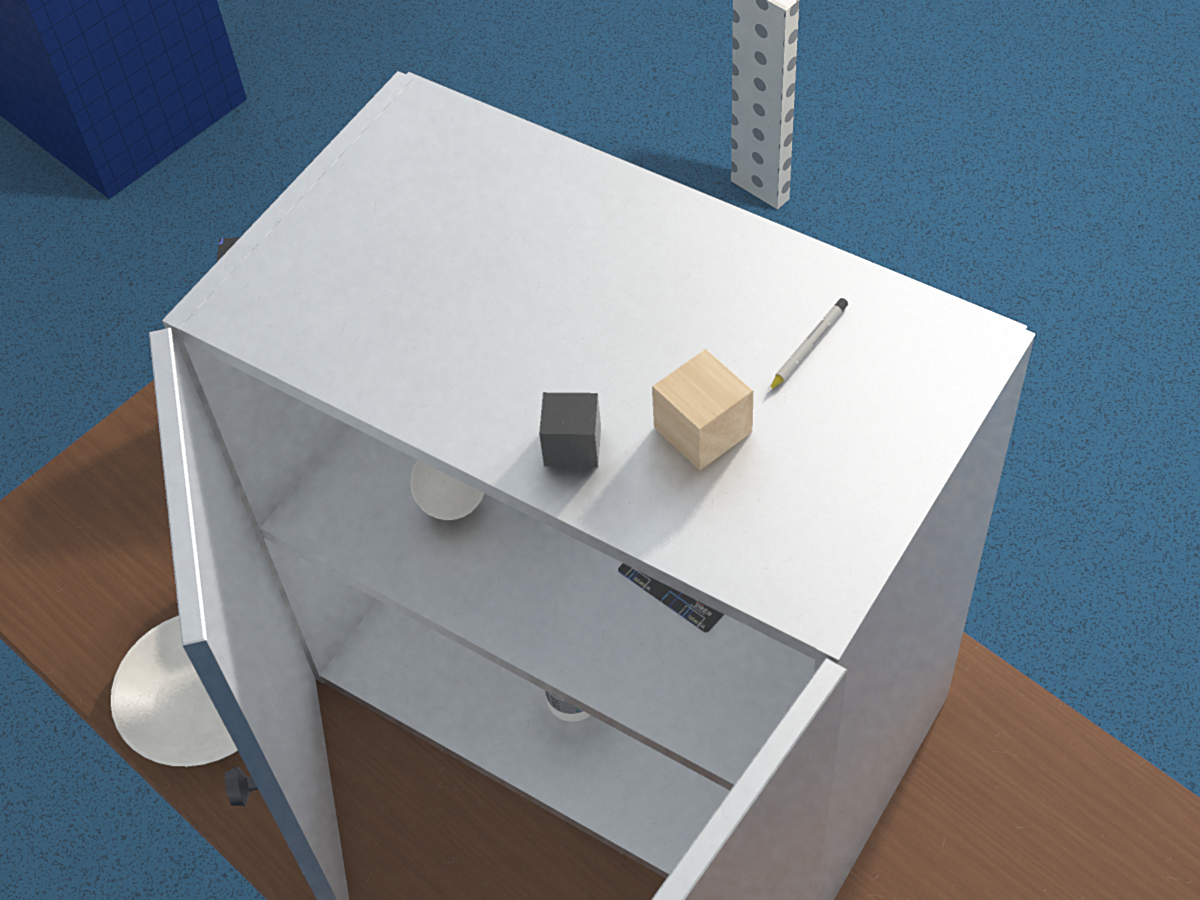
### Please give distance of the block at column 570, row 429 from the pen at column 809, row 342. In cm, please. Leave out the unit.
17

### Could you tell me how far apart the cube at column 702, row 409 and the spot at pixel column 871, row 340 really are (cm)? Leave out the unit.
14

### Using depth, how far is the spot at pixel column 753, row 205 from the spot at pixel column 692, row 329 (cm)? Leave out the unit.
201

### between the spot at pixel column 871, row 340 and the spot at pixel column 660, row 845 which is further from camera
spot at pixel column 660, row 845

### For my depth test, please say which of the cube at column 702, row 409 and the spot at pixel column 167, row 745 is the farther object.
spot at pixel column 167, row 745

